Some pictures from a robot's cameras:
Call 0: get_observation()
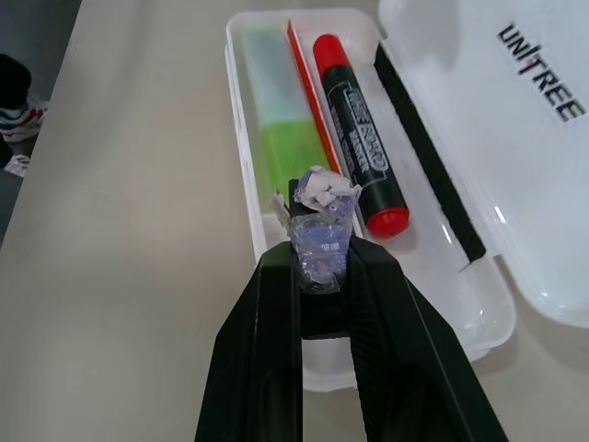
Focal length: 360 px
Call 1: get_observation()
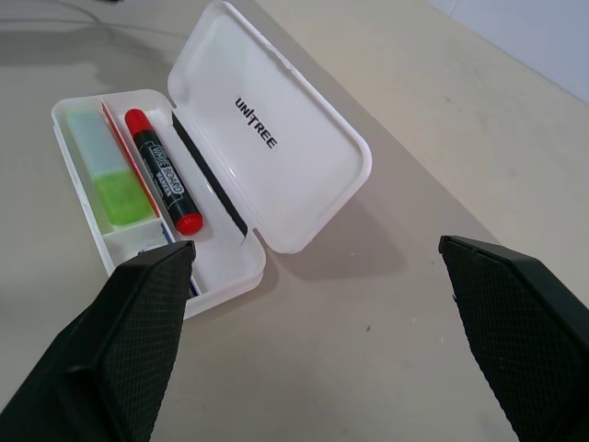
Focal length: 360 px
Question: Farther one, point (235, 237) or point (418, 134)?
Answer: point (418, 134)

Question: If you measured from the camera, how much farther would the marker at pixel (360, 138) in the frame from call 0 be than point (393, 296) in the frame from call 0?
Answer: 9.9 cm

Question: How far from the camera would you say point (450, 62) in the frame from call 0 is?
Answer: 18.3 cm

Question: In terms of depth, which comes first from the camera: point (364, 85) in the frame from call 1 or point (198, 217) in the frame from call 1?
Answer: point (198, 217) in the frame from call 1

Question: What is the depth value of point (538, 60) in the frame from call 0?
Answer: 14.9 cm

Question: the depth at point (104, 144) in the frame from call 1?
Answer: 26.6 cm

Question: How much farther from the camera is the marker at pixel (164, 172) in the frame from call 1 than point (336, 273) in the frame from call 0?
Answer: 17.0 cm

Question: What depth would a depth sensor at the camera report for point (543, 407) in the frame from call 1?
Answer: 6.3 cm

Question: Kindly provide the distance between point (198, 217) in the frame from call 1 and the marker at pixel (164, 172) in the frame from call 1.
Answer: 4.4 cm

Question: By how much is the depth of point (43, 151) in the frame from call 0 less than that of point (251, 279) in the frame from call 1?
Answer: 5.2 cm

